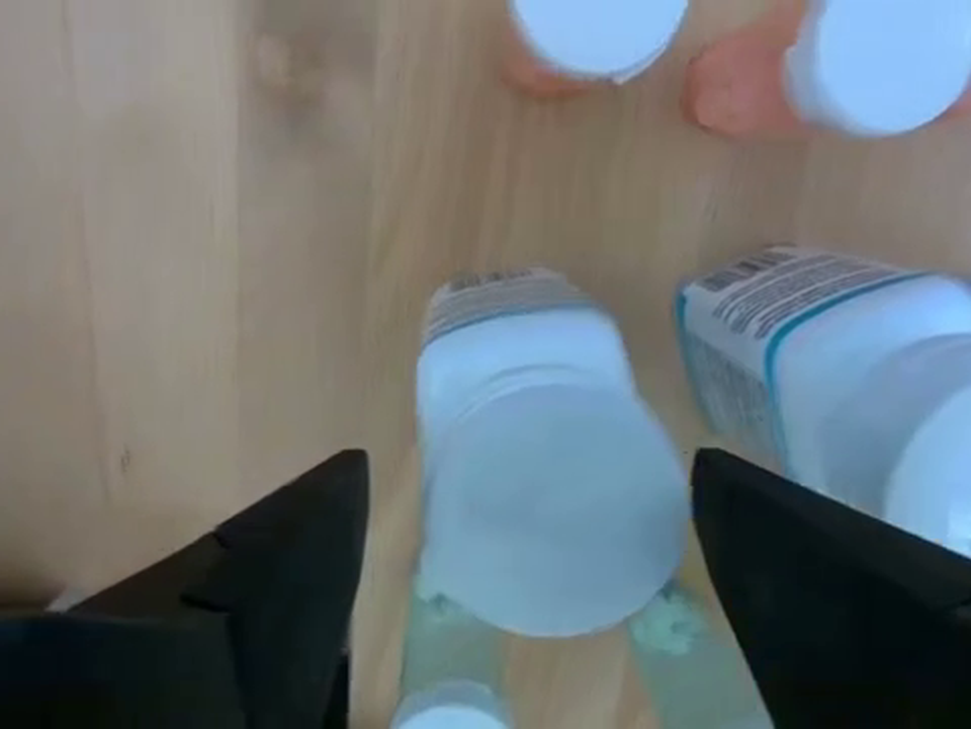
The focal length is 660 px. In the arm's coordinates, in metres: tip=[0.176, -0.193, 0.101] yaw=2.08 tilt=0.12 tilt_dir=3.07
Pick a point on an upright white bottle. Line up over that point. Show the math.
Upright white bottle: at (547, 470)
Going straight down, the gripper lands at: (527, 484)
Gap right in the picture ≈ 0.001 m
Gap up in the picture ≈ 0.008 m
Picture right, in the arm's axes = (cos(yaw), sin(yaw)) = (cos(2.08), sin(2.08)) = (-0.487, 0.873)
Picture up, in the arm's axes = (-sin(yaw), cos(yaw)) = (-0.873, -0.487)
Move = gap right * picture right + gap up * picture up = 0.001 * (-0.487, 0.873) + 0.008 * (-0.873, -0.487) = (-0.007, -0.003) m
Goal = tip + move = (0.176, -0.193) + (-0.007, -0.003) = (0.169, -0.196) m
Length of the move = sqrt((-0.007)^2 + (-0.003)^2) = 0.008 m
Already lined up (within 0.02 m)? 0.008 < 0.02, so yes
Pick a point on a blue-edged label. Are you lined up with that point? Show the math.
Blue-edged label: at (787, 300)
Going straight down, the gripper lands at: (527, 484)
Gap right in the picture ≈ 0.054 m
Gap up in the picture ≈ 0.027 m
Picture right, in the arm's axes = (cos(yaw), sin(yaw)) = (cos(2.08), sin(2.08)) = (-0.487, 0.873)
Picture up, in the arm's axes = (-sin(yaw), cos(yaw)) = (-0.873, -0.487)
Move = gap right * picture right + gap up * picture up = 0.054 * (-0.487, 0.873) + 0.027 * (-0.873, -0.487) = (-0.050, 0.034) m
Goal = tip + move = (0.176, -0.193) + (-0.050, 0.034) = (0.126, -0.159) m
Length of the move = sqrt((-0.050)^2 + 0.034^2) = 0.060 m
Lined up (within 0.02 m)? 0.060 >= 0.02, so no
